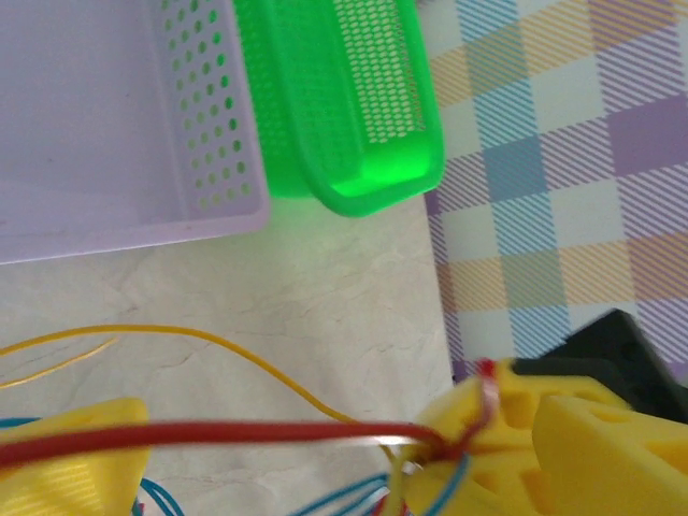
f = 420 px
Input: How far does the camera sit from the spot at pixel (43, 157) in centimetres?
Output: 25.0 cm
Input: How far does the camera sit from the spot at pixel (496, 68) in centimetres?
Output: 65.9 cm
Input: How far does the camera sit from the spot at pixel (58, 302) in centimetres?
Output: 24.9 cm
Input: How far does the camera sit from the spot at pixel (256, 299) in centimetres?
Output: 36.9 cm
Input: How far does the camera sit from the spot at pixel (79, 200) in centimetres?
Output: 26.3 cm
Input: How far does the camera sit from the spot at pixel (182, 60) in centimetres?
Output: 30.1 cm
Input: the camera and the spot at pixel (195, 286) less than 76 cm apart?
Output: yep
